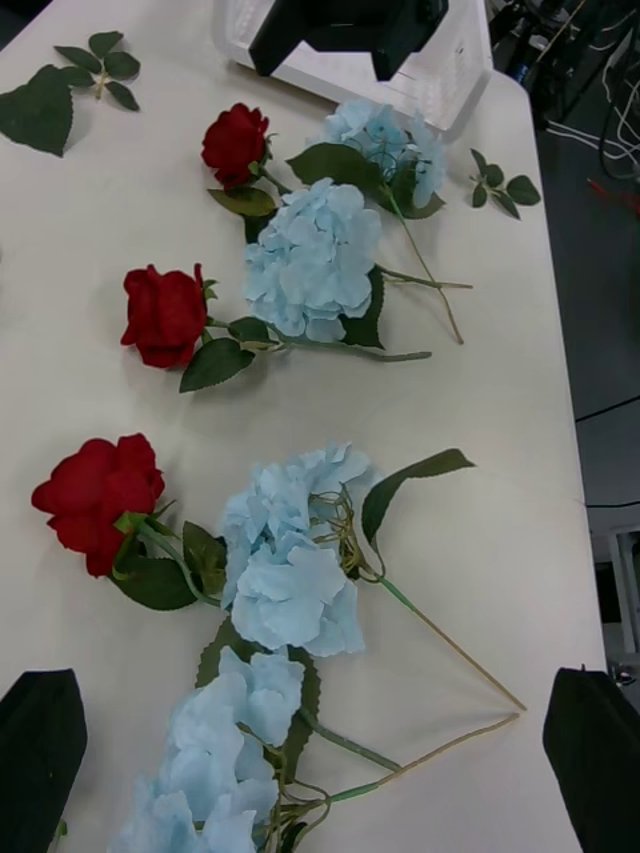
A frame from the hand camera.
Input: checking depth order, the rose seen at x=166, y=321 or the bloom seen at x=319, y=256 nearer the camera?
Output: the rose
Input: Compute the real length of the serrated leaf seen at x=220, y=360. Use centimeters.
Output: ~5.6 centimeters
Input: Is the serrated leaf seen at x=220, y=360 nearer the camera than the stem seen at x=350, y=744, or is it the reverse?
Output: the stem
